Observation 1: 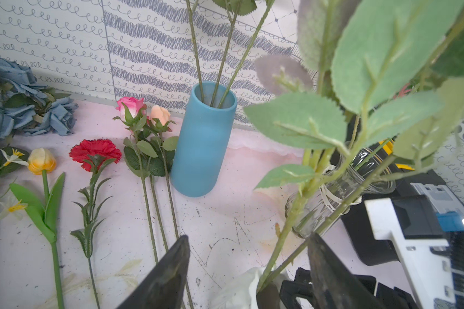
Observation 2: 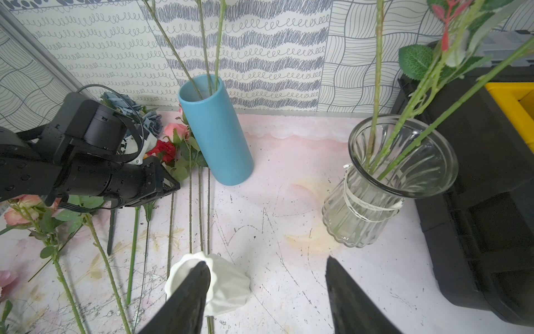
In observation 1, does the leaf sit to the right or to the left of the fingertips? right
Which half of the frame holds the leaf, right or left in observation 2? right
